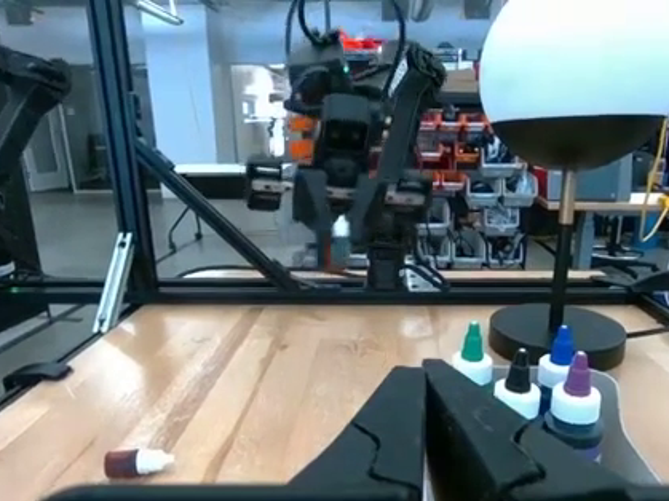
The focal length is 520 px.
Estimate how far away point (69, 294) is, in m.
0.753
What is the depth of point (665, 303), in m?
0.683
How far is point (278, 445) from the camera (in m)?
0.423
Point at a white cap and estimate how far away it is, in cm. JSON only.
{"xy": [154, 460], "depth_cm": 38.4}
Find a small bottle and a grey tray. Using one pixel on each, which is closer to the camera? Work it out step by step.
Small bottle: pixel (572, 423), depth ~ 30.0 cm
Grey tray: pixel (615, 437), depth ~ 34.1 cm
Depths: 30.0 < 34.1
Closer to the camera: small bottle
